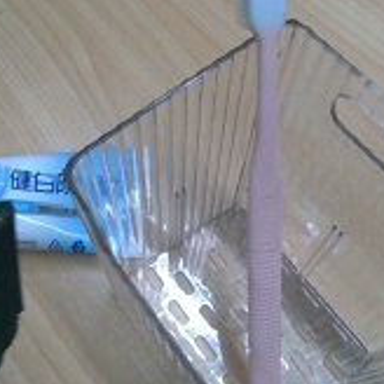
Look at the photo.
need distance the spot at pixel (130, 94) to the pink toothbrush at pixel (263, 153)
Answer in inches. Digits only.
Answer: 5.7
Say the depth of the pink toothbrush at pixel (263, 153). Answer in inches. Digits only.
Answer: 6.6
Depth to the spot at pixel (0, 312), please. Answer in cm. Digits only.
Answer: 8.5
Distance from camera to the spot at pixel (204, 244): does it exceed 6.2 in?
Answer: yes
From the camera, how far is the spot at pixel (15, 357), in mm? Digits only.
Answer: 221
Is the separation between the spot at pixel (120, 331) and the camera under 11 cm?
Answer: no
